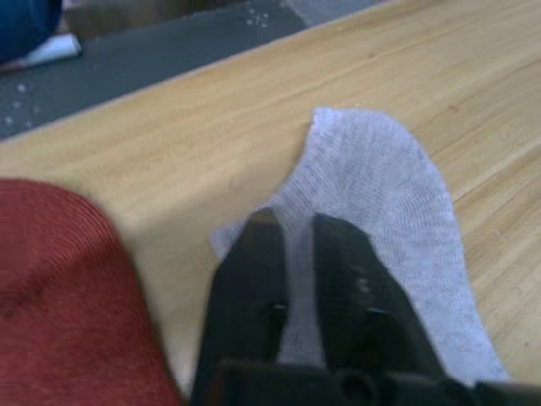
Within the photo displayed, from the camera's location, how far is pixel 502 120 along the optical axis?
162mm

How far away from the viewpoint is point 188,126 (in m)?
0.140

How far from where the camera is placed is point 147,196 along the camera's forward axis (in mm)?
126

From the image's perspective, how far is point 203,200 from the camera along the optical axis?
128mm

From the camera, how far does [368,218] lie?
0.117 m

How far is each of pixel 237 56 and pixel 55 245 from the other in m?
0.113

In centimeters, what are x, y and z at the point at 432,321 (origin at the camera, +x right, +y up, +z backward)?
(5.3, -3.9, -10.7)

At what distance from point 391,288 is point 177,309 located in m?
0.072

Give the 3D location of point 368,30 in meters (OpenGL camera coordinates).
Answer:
(0.054, 0.093, -0.178)

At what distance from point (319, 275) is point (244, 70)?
111 millimetres

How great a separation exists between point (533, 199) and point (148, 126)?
0.172m

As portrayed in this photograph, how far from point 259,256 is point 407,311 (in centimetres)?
3.3

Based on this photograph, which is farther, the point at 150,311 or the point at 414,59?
the point at 414,59

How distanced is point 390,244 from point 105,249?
0.098 m

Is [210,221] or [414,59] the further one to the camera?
[414,59]

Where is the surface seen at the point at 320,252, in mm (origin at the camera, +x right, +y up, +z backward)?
(13, -12, -83)

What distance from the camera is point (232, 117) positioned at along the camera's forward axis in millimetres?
144

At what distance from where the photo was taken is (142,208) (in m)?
0.124

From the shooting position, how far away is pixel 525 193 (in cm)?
14.7

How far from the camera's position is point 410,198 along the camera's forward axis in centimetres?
12.7
